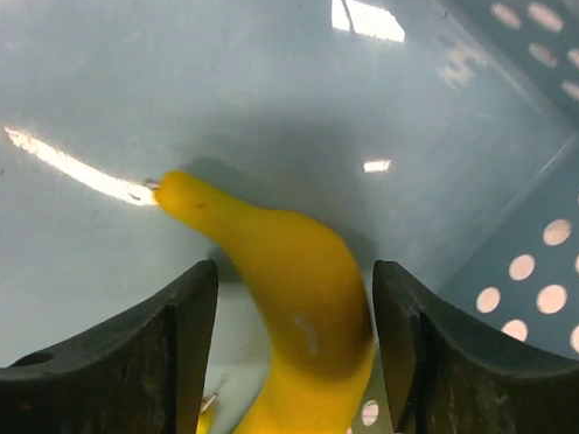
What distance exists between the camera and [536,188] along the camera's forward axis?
14.9cm

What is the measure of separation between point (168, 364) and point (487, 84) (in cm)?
11.7

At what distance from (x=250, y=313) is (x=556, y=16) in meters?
0.128

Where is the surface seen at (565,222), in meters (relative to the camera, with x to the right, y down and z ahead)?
(0.083, 0.002, 0.133)

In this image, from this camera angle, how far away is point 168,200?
13.1 centimetres

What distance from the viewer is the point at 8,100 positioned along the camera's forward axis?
0.129 metres

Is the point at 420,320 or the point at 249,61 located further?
the point at 249,61

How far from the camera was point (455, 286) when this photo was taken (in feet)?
0.522

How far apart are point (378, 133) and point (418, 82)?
19 millimetres

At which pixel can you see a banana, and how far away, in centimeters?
[294,321], 12.8 centimeters

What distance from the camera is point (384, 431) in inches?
6.11

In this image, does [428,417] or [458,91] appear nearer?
[428,417]

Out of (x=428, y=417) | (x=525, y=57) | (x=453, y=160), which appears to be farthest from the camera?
(x=453, y=160)

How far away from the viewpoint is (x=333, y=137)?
14.0 centimetres

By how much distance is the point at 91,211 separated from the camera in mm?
146

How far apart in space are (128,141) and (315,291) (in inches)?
2.72

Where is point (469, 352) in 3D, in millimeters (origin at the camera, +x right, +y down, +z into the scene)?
(29, 22, 72)

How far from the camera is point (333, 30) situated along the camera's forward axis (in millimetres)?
126
